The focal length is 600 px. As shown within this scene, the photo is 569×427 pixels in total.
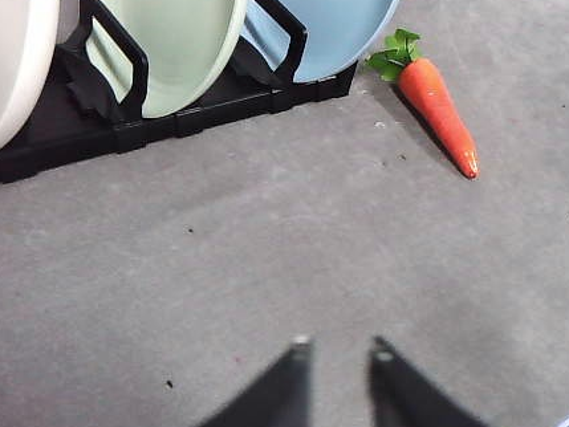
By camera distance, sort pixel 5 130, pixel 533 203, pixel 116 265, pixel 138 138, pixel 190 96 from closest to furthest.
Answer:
pixel 5 130 → pixel 116 265 → pixel 190 96 → pixel 138 138 → pixel 533 203

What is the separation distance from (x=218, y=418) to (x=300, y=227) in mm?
371

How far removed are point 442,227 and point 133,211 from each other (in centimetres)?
24.5

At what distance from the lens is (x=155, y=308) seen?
1.294ft

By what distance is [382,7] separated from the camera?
1.633ft

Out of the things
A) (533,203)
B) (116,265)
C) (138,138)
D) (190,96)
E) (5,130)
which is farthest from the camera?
(533,203)

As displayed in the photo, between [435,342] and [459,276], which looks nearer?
[435,342]

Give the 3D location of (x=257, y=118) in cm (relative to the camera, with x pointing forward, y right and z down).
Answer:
(54.3, -2.3, -8.4)

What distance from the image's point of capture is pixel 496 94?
2.146 ft

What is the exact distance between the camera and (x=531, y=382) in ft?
1.33

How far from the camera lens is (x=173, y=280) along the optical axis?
0.41 m

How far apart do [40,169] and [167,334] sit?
16.3cm

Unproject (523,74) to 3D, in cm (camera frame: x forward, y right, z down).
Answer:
(69.3, 28.0, -16.3)

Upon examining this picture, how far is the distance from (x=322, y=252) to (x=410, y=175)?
0.13 m

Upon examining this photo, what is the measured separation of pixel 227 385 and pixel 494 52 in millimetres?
541

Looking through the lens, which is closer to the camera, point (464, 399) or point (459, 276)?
point (464, 399)

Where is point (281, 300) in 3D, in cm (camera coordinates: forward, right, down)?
(41.4, -0.2, 6.0)

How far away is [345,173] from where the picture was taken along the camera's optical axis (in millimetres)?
516

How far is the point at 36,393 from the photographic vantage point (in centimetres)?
34.5

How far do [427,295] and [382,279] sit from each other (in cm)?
3.6

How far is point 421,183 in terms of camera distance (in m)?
0.53

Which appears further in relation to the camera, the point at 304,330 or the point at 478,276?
the point at 478,276

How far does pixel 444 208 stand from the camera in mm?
510
